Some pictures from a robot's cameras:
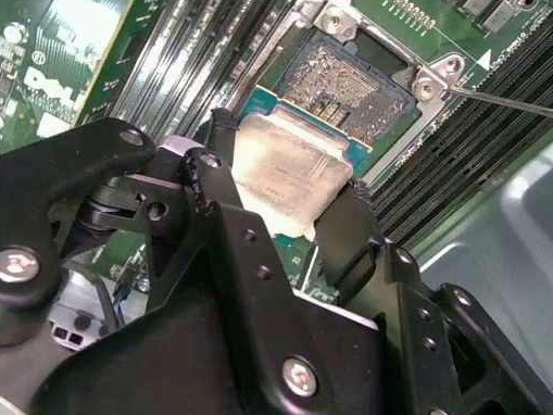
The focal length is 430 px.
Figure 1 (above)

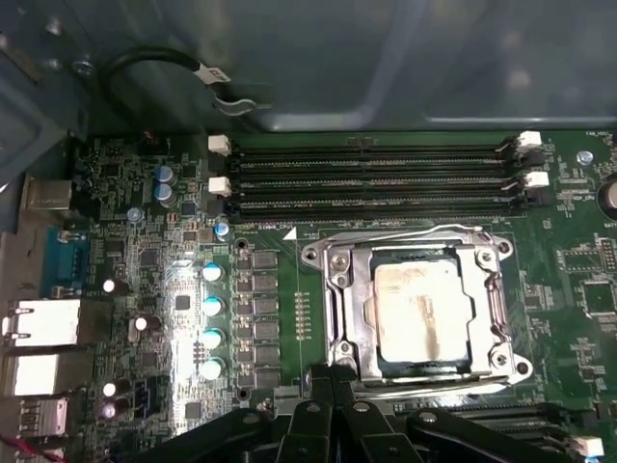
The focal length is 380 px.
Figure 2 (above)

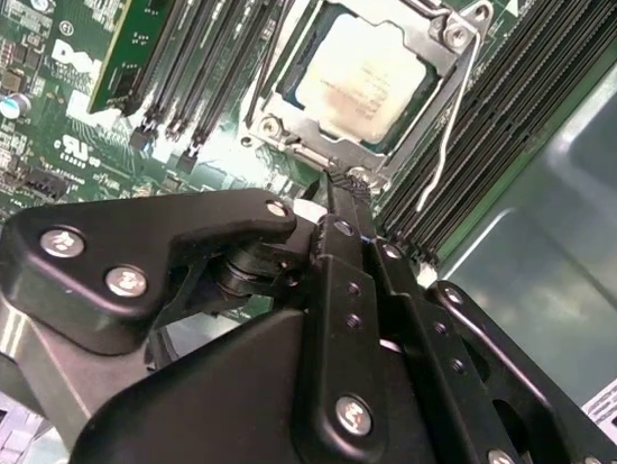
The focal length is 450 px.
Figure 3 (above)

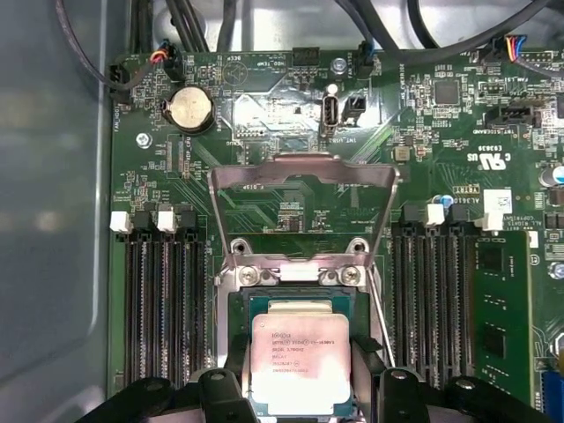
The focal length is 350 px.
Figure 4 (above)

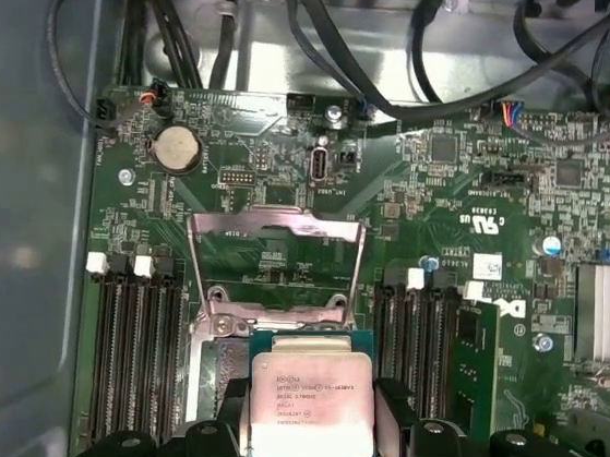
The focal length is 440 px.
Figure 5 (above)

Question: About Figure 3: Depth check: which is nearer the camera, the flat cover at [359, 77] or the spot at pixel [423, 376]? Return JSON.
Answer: {"answer": "spot at pixel [423, 376]"}

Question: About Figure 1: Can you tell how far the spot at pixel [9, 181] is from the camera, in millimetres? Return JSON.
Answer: {"answer_mm": 70}

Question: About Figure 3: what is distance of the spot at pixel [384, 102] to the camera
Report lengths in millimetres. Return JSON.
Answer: {"answer_mm": 183}

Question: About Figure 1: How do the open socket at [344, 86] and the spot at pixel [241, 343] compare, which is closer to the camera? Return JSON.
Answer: {"answer": "spot at pixel [241, 343]"}

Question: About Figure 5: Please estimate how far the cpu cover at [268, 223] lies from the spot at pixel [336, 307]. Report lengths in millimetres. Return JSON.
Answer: {"answer_mm": 49}

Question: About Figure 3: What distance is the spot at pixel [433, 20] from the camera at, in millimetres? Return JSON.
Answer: {"answer_mm": 172}

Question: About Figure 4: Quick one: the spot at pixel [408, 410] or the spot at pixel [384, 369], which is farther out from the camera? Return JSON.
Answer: {"answer": "spot at pixel [384, 369]"}

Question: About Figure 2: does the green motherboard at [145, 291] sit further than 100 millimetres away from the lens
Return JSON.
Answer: {"answer": true}

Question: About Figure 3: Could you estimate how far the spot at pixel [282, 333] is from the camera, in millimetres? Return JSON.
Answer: {"answer_mm": 81}

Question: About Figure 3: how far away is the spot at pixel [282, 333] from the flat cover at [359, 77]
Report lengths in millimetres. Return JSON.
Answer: {"answer_mm": 128}

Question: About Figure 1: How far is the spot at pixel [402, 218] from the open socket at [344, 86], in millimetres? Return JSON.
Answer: {"answer_mm": 78}

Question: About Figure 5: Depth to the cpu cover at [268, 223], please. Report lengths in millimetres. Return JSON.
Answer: {"answer_mm": 199}

